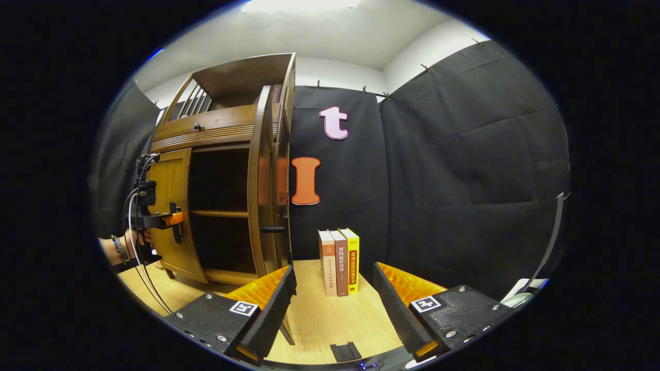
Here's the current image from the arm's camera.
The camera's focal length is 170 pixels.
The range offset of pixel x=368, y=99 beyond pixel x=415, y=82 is 0.33 m.
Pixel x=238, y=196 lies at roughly 0.68 m from the camera.
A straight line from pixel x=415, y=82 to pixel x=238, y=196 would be 1.25 m long.
